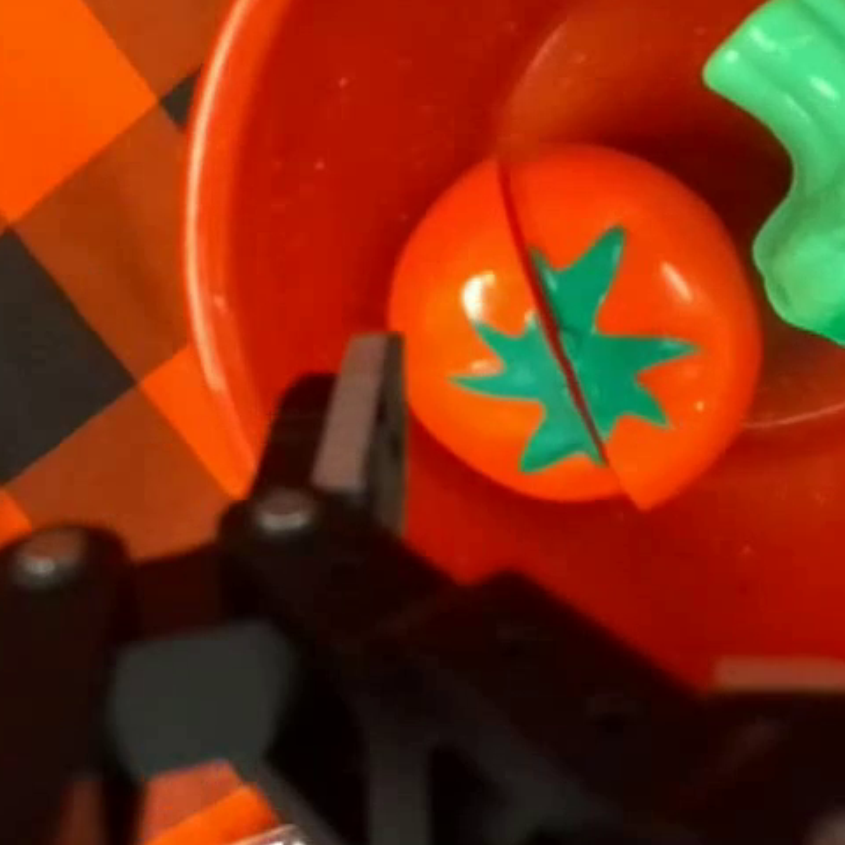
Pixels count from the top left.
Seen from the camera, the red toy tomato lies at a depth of 195 mm.
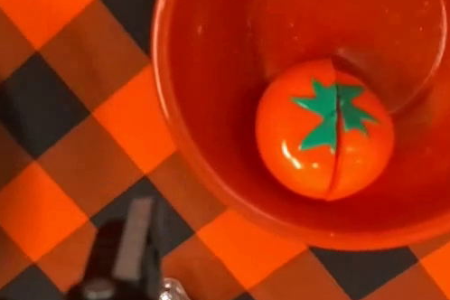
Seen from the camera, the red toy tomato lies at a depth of 270 mm.
